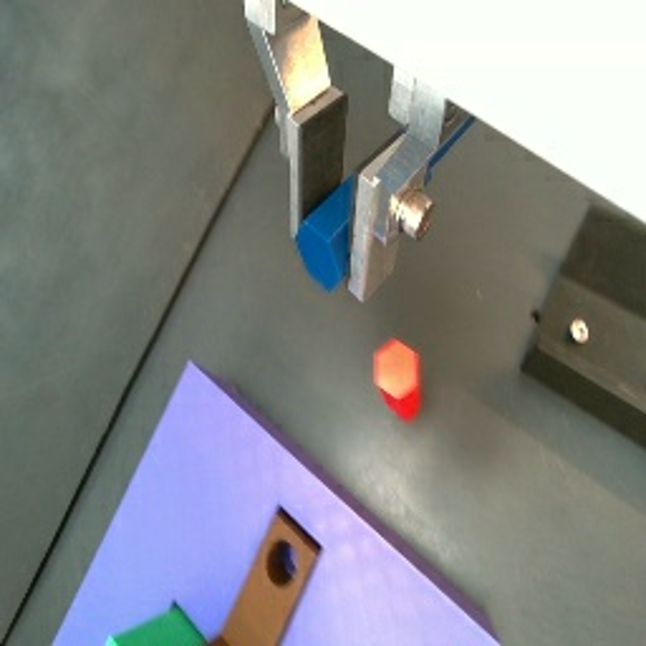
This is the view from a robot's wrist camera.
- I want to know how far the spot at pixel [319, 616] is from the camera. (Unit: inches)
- 8.9 in
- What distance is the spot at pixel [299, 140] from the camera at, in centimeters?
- 13.4 cm
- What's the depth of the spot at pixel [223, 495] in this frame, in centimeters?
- 25.5 cm
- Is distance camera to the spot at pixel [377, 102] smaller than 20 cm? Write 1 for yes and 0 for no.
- 0
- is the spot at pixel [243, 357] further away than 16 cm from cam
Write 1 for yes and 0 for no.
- 1
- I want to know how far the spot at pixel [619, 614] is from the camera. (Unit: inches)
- 9.2 in
